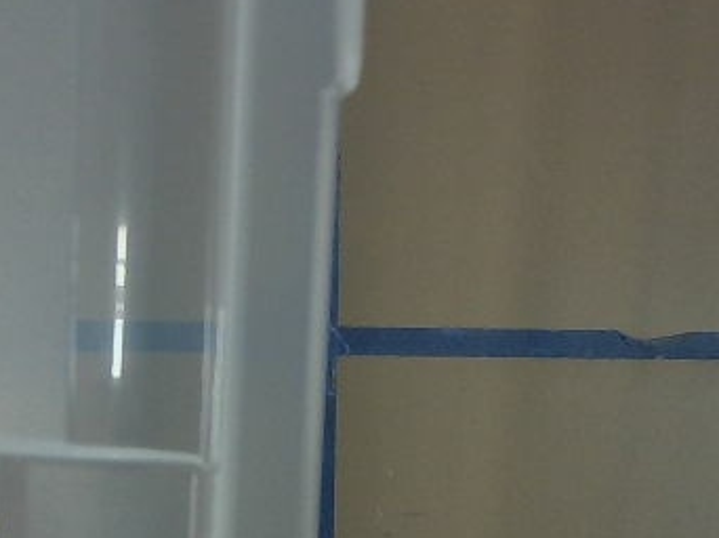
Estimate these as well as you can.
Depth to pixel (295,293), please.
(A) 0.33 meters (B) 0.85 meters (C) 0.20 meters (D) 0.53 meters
(A)

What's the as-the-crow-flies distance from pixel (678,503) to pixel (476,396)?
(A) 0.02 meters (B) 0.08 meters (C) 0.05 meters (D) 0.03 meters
(B)

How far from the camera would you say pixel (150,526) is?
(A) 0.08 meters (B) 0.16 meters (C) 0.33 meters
(C)

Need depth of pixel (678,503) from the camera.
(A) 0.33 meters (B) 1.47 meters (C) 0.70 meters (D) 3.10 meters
(A)

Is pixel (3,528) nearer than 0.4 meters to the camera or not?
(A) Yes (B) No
(A)

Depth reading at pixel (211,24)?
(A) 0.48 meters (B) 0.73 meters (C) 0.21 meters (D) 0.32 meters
(D)

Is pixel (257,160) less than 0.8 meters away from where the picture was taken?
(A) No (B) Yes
(B)

